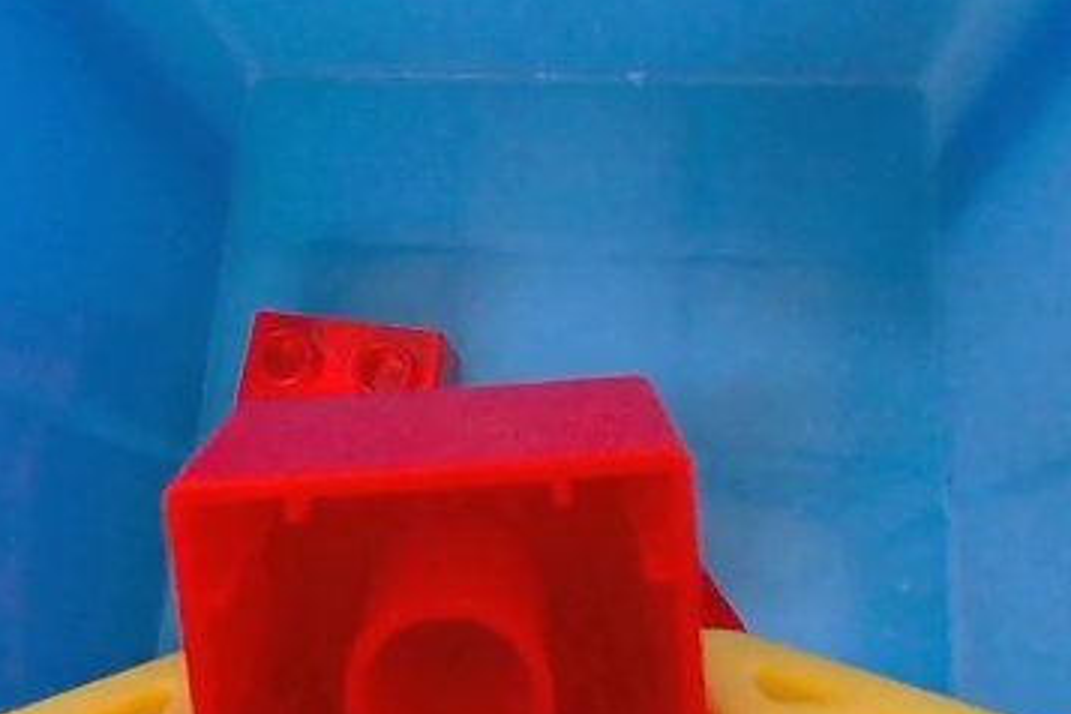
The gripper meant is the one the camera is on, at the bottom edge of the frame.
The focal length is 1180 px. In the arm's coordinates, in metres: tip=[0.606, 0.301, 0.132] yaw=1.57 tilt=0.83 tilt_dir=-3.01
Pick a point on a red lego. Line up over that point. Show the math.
Red lego: at (448, 685)
Where the gripper would land: (464, 693)
Offset right in the picture ~ 0.002 m
Offset up in the picture ~ 0.001 m
Picture right, in the arm's axes = (cos(yaw), sin(yaw)) = (cos(1.57), sin(1.57)) = (0.001, 1.000)
Picture up, in the arm's axes = (-sin(yaw), cos(yaw)) = (-1.000, 0.001)
Move = offset right * picture right + offset up * picture up = 0.002 * (0.001, 1.000) + 0.001 * (-1.000, 0.001) = (-0.001, 0.002) m
New position = tip + move = (0.606, 0.301) + (-0.001, 0.002) = (0.605, 0.303) m
Distance to move = sqrt((-0.001)**2 + 0.002**2) = 0.002 m
Lined up before moving (within 0.02 m)? 0.002 < 0.02, so yes
